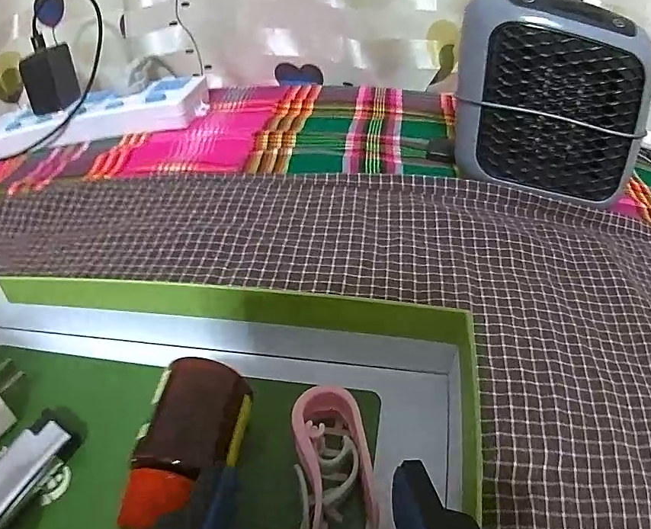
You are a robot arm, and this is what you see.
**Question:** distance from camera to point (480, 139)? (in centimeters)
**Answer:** roughly 25.9 centimeters

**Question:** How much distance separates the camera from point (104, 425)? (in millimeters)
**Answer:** roughly 155 millimeters

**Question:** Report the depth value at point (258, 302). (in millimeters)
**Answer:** roughly 162 millimeters

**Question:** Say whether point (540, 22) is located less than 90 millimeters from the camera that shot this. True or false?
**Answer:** false

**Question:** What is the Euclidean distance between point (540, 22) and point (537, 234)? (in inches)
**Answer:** roughly 4.8 inches

